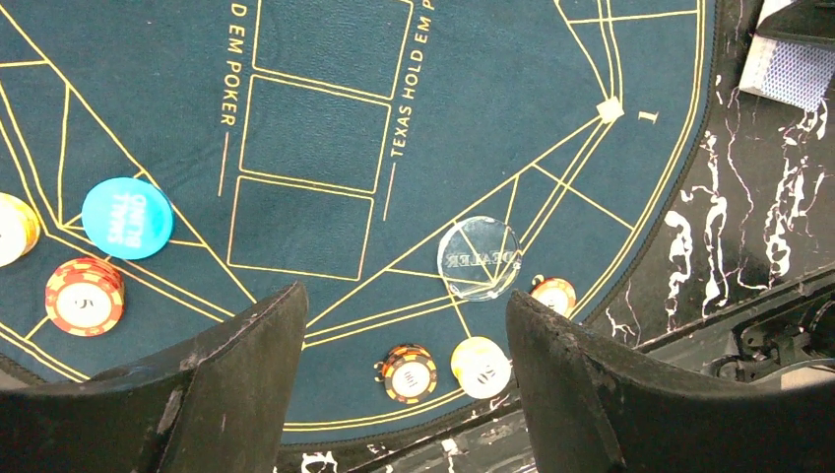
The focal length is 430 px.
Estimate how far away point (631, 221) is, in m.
0.343
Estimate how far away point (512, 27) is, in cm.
28.4
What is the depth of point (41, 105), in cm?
23.8
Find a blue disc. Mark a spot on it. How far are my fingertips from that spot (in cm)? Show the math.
Where the fingertips would meet: at (403, 291), depth ≈ 14.9 cm
Blue disc: at (126, 209), depth ≈ 25.3 cm
Forward = object depth − fingertip depth = 25.3 − 14.9 = 10.4 cm
Right of the fingertips ≈ -16.8 cm
Down from the fingertips ≈ -3.6 cm
Straight-line distance = √(forward² + right² + down²) = √(10.4² + (-16.8)² + (-3.6)²) = 20.1 cm
